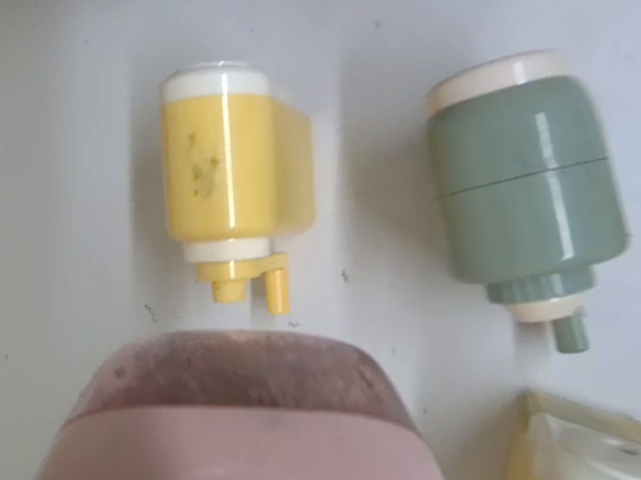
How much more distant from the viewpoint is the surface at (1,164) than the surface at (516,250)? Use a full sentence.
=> The range offset of the surface at (1,164) beyond the surface at (516,250) is 13.9cm.
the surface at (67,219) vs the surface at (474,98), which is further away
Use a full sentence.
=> Of the surface at (67,219) and the surface at (474,98), the more distant from the viewpoint is the surface at (67,219).
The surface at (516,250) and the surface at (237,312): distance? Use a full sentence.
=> From the surface at (516,250) to the surface at (237,312) it is 15.1cm.
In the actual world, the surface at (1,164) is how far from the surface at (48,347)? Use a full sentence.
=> Between the surface at (1,164) and the surface at (48,347), the distance is 10.5cm.
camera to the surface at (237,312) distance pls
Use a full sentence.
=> The picture puts the surface at (237,312) at a depth of 30.7cm.
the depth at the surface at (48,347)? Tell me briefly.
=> The scene depth at the surface at (48,347) is 33.6cm.
